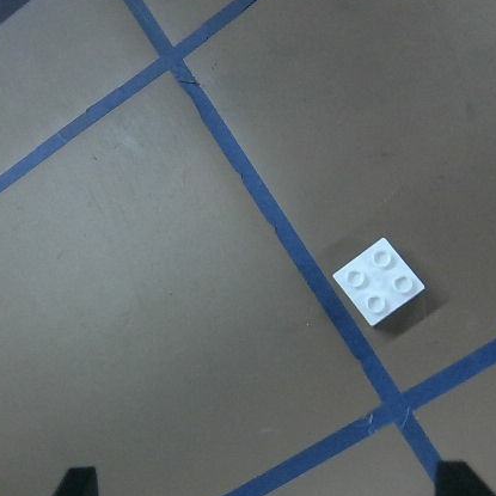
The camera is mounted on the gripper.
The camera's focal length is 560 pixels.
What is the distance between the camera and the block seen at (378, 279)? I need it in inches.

10.8 inches

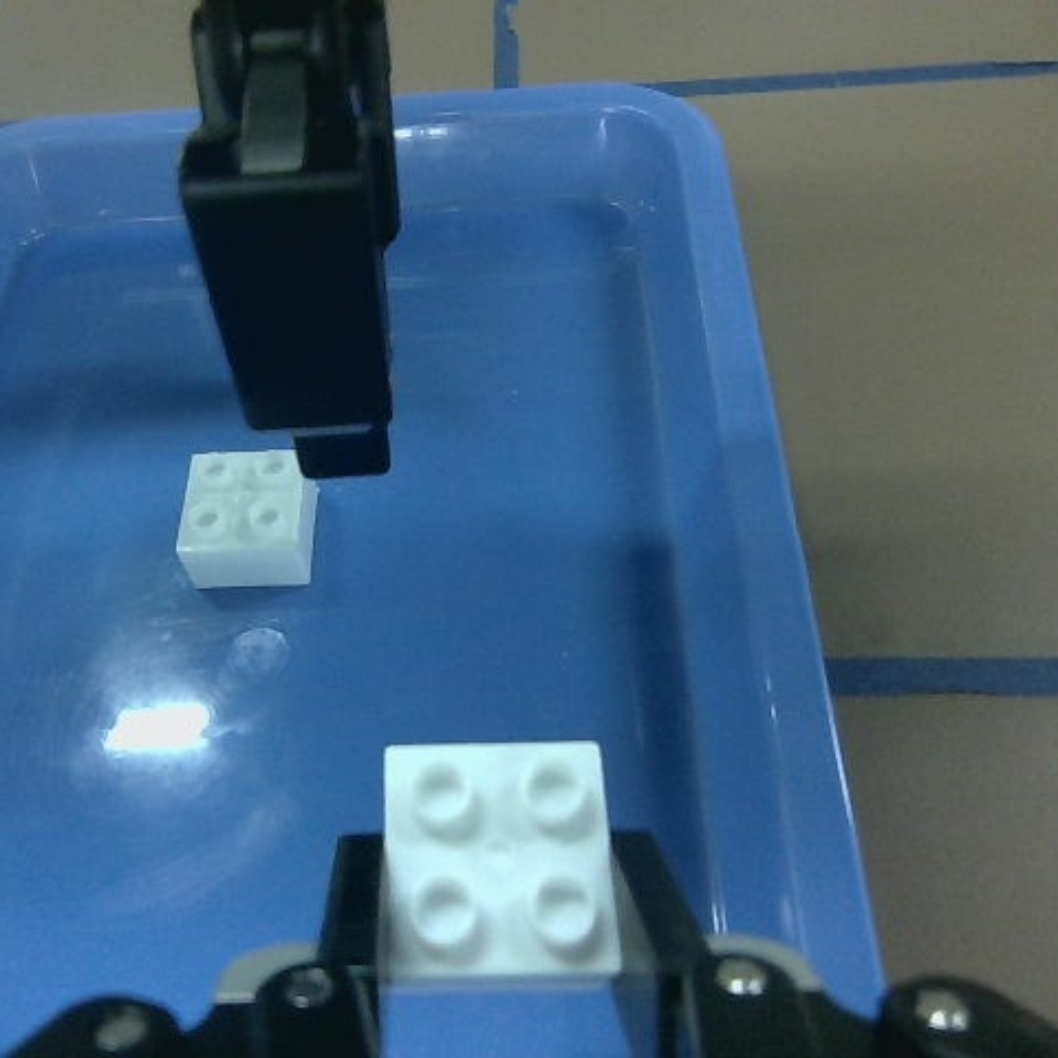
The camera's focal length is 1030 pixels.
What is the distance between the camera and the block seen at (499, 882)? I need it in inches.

5.5 inches

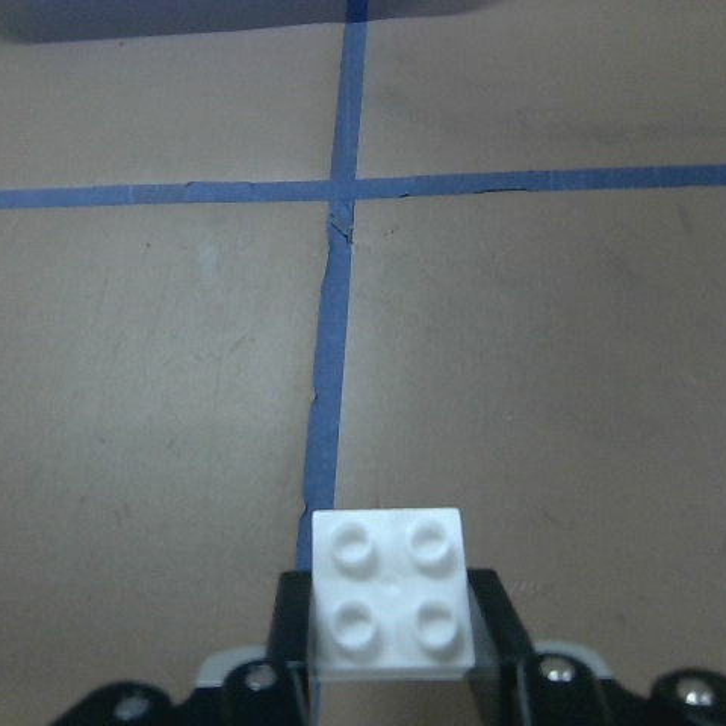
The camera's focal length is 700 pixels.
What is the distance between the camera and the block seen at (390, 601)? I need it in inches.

5.6 inches

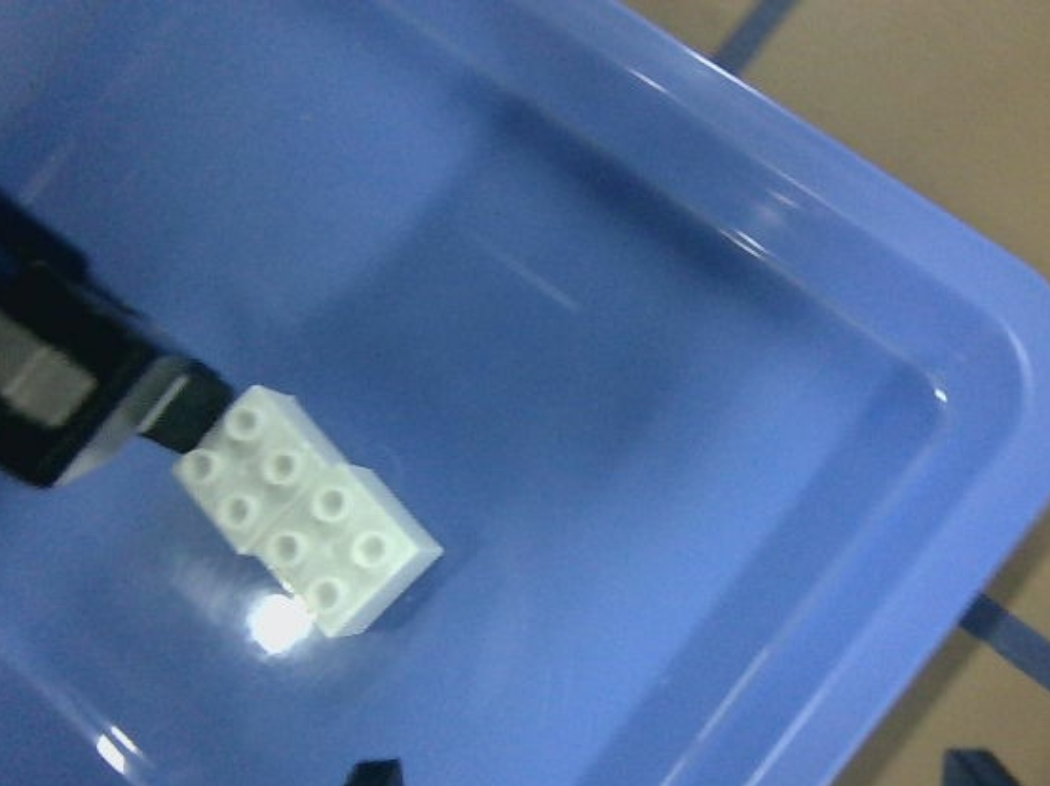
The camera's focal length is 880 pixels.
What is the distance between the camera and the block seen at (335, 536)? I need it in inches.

8.8 inches

